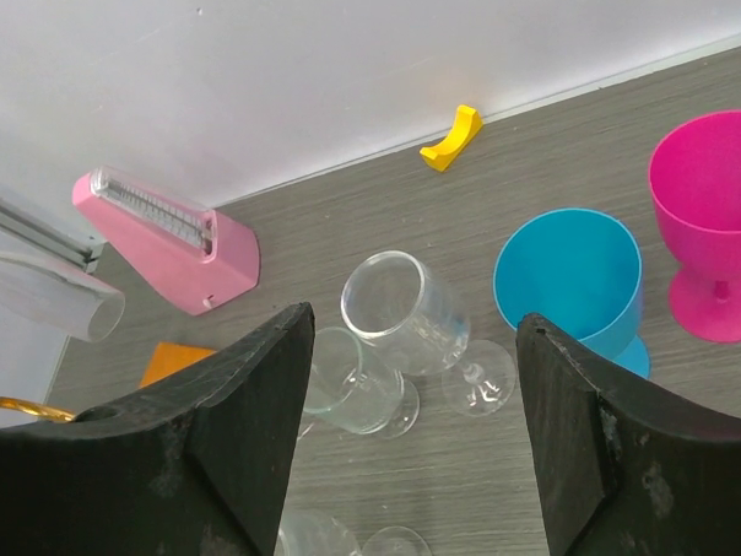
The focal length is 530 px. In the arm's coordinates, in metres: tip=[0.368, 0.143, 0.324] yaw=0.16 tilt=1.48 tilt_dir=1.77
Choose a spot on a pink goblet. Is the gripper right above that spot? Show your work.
Pink goblet: at (739, 163)
Where the gripper would land: (602, 501)
Gap right in the image ≈ 0.133 m
Gap up in the image ≈ 0.160 m
Image right, in the arm's axes = (cos(yaw), sin(yaw)) = (cos(0.16), sin(0.16)) = (0.987, 0.159)
Image up, in the arm's axes = (-sin(yaw), cos(yaw)) = (-0.159, 0.987)
Move = gap right · image right + gap up · image up = 0.133 · (0.987, 0.159) + 0.160 · (-0.159, 0.987) = (0.106, 0.179) m
New position = tip + move = (0.368, 0.143) + (0.106, 0.179) = (0.474, 0.322) m
Distance to move = √(0.106² + 0.179²) = 0.208 m
Lined up (within 0.02 m)? 0.208 ≥ 0.02, so no
